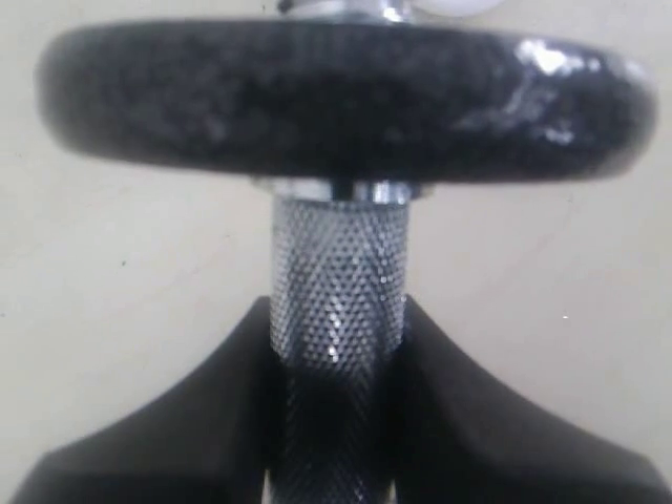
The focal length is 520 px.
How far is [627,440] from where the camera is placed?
19.9 centimetres

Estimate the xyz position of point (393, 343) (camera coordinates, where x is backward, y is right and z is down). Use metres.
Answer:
(-0.101, 0.012, 0.022)

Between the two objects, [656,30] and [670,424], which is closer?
[670,424]

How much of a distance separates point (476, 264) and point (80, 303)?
6.36 inches

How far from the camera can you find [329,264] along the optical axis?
0.302ft

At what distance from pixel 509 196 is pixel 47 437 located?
20.7 centimetres

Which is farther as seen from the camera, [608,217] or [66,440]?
[608,217]

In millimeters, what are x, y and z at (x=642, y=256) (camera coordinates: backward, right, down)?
(-223, 131, 12)

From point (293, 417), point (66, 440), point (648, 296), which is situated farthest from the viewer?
point (648, 296)

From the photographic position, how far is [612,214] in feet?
0.748

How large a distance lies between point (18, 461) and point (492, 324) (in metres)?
0.185

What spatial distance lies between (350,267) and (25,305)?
0.169 meters

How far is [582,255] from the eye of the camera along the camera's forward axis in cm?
22.1

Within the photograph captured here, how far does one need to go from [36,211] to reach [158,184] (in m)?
0.050

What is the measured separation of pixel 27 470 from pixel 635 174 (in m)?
0.274

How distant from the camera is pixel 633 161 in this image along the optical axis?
0.772 feet

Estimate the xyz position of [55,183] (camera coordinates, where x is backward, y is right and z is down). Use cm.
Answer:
(-22.2, -11.8, -1.9)

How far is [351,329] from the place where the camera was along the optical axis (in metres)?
0.095

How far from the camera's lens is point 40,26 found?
24.6cm

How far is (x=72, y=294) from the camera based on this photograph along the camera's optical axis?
20.7cm

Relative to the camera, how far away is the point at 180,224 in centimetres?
21.8

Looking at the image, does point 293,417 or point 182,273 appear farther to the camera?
point 182,273

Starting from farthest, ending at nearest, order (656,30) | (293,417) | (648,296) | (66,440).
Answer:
(656,30)
(648,296)
(66,440)
(293,417)
